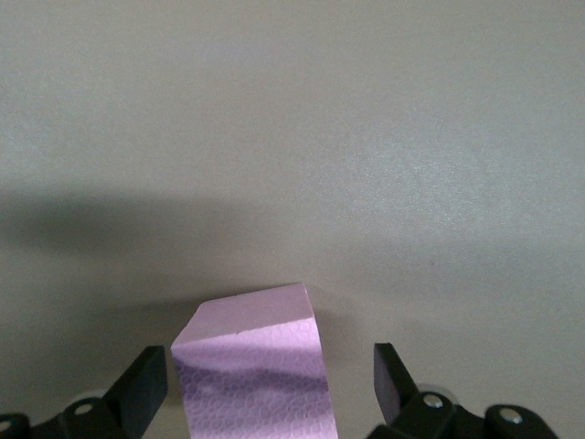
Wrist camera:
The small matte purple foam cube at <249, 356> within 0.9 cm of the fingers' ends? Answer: No
